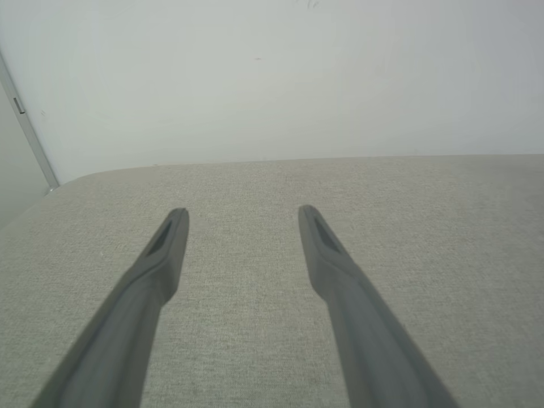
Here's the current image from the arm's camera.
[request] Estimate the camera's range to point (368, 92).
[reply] 60.3 centimetres
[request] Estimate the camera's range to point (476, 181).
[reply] 39.5 centimetres
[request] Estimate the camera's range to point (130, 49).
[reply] 54.3 centimetres
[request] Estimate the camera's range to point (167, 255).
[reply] 8.1 centimetres
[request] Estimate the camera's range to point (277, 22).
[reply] 52.8 centimetres
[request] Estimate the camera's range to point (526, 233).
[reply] 29.6 centimetres
